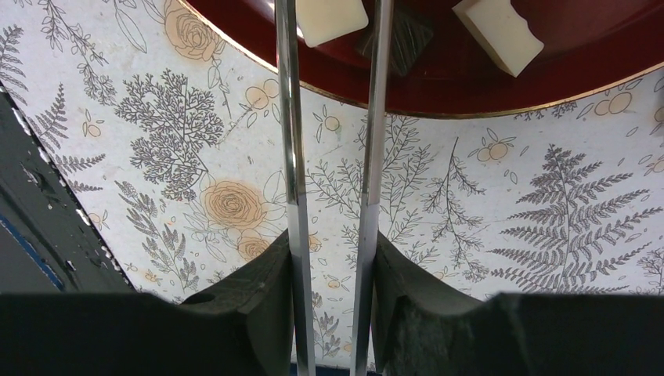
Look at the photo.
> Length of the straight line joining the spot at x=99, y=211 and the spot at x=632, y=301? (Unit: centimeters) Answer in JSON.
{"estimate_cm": 27.6}
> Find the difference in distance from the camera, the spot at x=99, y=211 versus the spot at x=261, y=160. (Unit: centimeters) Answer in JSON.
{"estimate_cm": 3.1}
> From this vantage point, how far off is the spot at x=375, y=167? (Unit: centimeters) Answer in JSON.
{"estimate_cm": 11.7}
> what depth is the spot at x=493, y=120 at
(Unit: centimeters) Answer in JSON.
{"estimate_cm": 17.7}
